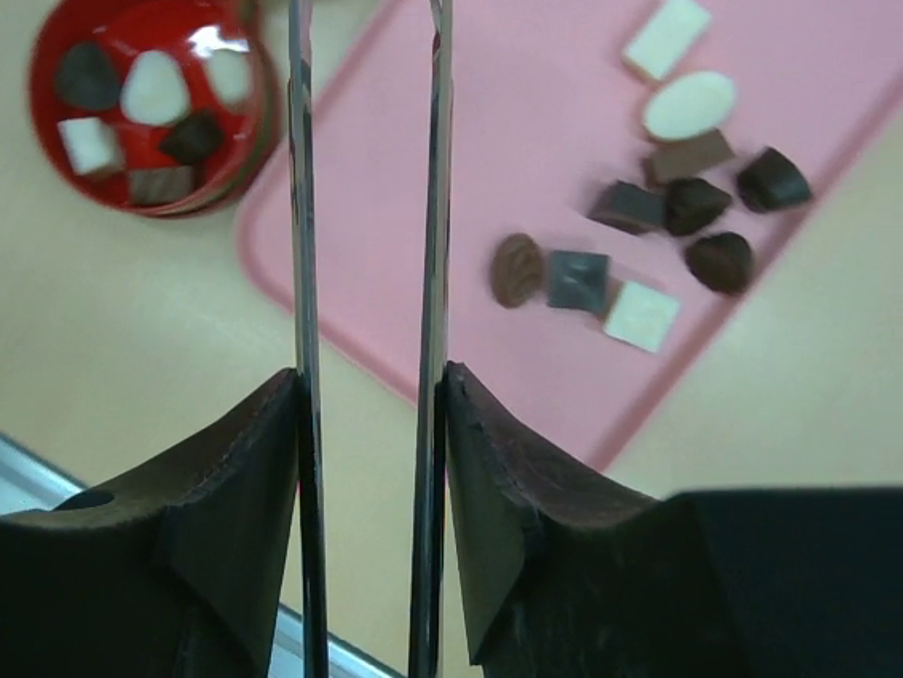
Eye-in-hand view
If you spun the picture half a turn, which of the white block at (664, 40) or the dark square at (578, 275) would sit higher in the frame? the dark square
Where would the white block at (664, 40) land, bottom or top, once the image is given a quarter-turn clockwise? bottom
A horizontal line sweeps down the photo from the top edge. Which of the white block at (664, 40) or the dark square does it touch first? the white block
